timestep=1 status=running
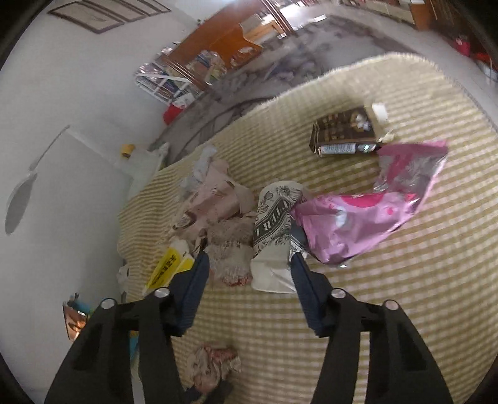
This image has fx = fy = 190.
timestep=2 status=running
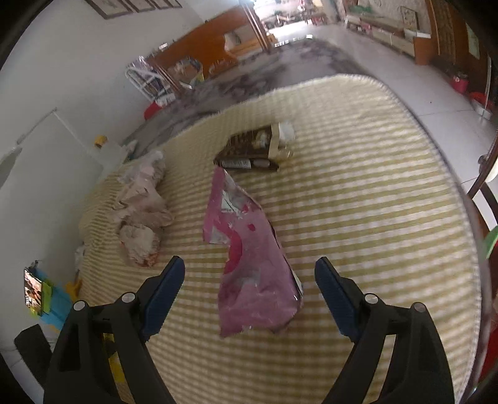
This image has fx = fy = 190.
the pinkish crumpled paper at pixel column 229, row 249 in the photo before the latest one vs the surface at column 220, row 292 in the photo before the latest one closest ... The pinkish crumpled paper at pixel column 229, row 249 in the photo before the latest one.
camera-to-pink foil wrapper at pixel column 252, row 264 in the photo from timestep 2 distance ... 12.1 cm.
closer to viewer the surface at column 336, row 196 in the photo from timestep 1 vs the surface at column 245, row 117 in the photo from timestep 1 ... The surface at column 336, row 196 in the photo from timestep 1.
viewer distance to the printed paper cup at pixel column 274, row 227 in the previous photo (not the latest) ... 15.0 cm.
